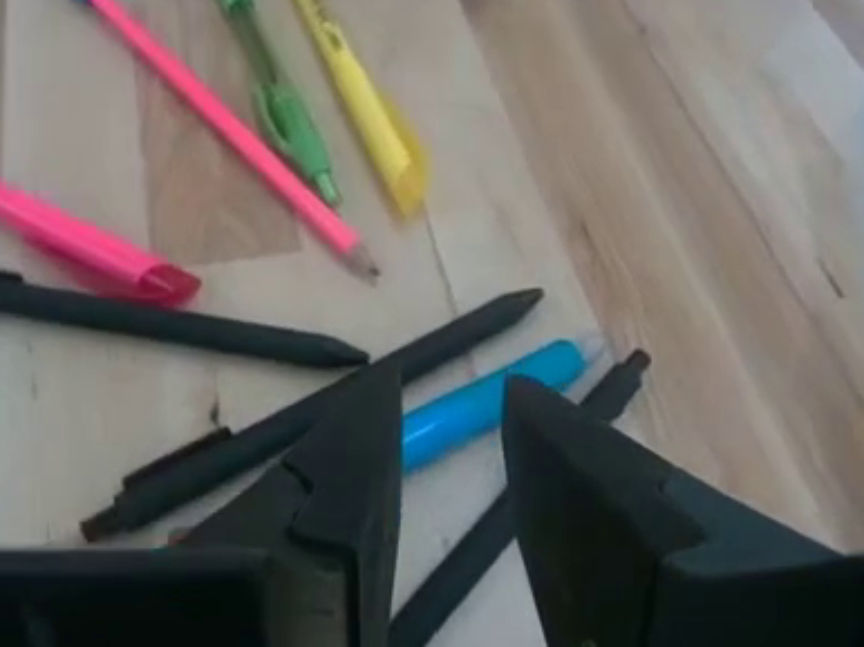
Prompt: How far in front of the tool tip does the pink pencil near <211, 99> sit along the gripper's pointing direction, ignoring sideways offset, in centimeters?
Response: Around 16.1 centimeters

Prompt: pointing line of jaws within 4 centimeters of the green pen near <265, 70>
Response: No

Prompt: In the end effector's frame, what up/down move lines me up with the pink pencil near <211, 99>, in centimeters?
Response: Up by 2.4 centimeters

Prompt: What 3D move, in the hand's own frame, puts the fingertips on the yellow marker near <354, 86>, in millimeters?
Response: Left by 22 millimeters, up by 27 millimeters and forward by 174 millimeters

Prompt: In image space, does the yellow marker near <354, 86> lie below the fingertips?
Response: No

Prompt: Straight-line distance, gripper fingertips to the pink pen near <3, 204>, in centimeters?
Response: Around 16.8 centimeters

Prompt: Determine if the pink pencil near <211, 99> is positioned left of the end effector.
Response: Yes

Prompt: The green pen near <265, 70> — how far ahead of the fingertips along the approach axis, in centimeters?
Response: Around 17.8 centimeters

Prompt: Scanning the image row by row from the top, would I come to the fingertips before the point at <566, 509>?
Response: Yes

